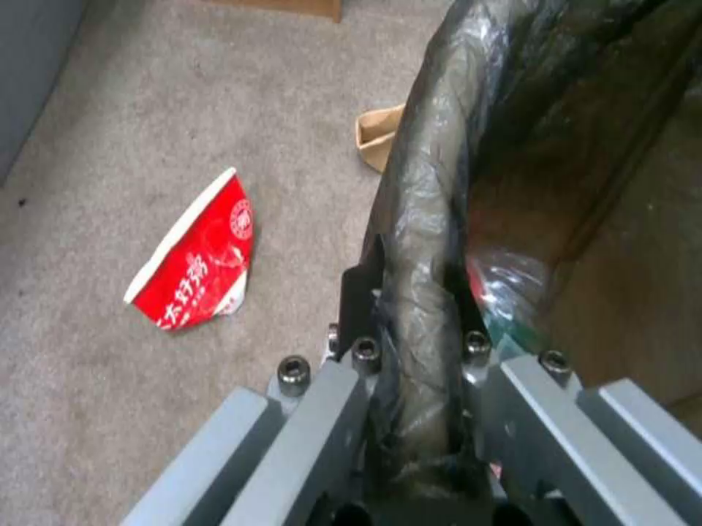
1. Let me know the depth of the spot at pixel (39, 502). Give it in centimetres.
Close to 34.7 centimetres.
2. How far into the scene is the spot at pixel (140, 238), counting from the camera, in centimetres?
Its depth is about 48.7 centimetres.
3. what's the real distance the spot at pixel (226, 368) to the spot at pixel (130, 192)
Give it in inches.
They're about 10.3 inches apart.
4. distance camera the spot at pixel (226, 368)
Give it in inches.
Maybe 16.6 inches.
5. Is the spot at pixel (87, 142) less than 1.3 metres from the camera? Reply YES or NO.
YES
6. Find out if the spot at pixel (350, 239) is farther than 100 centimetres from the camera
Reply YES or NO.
NO
